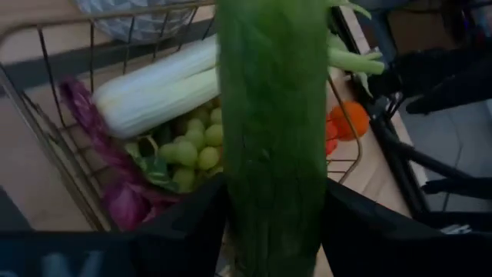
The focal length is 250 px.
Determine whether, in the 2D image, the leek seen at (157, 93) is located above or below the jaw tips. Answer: Above
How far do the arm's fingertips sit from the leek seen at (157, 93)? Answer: About 14.3cm
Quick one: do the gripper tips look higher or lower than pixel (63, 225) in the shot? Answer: Higher
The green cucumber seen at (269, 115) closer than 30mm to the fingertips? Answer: No
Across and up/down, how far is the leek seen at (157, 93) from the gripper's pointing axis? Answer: Left 8.6cm, up 2.2cm
